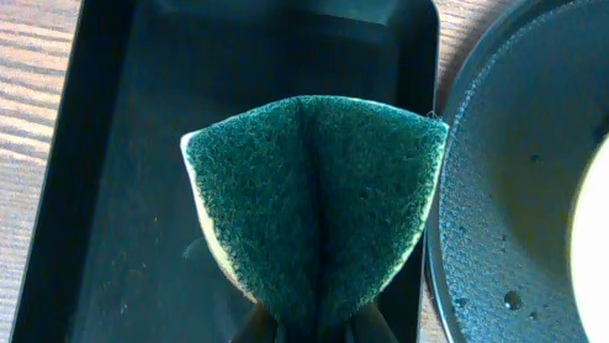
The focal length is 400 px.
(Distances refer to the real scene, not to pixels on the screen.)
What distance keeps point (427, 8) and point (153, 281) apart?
218 millimetres

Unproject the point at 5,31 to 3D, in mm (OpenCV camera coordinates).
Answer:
(-176, -82, 234)

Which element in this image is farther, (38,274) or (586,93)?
(586,93)

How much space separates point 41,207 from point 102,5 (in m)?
0.109

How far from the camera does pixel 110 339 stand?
22.2 cm

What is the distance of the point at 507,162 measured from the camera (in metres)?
0.257

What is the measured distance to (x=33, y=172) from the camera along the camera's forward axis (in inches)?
8.95

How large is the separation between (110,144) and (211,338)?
0.408 ft

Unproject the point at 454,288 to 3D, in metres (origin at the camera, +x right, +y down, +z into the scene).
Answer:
(0.091, 0.071, 0.243)

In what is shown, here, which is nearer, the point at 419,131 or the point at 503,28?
the point at 419,131

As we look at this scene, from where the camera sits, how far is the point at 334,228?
3.41 inches

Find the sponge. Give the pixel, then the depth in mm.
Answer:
(314, 202), 90 mm

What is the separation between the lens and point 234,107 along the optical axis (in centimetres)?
24.3

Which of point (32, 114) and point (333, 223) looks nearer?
point (333, 223)

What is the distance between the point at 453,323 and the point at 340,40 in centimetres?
18.4

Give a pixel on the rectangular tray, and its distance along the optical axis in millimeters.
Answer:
(236,47), 247 millimeters

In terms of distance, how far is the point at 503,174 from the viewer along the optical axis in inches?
10.08

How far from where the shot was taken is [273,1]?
9.67 inches

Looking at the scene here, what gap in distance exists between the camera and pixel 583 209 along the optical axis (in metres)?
0.184
